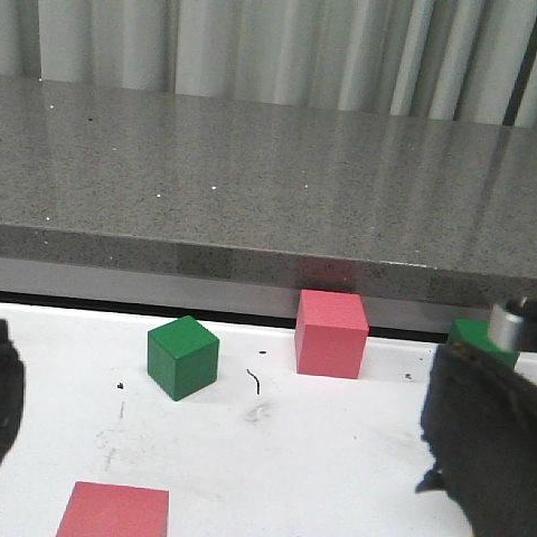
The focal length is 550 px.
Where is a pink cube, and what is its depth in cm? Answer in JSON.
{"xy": [331, 323], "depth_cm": 50.9}
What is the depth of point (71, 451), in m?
0.43
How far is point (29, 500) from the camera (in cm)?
39.3
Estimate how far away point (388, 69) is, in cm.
109.8
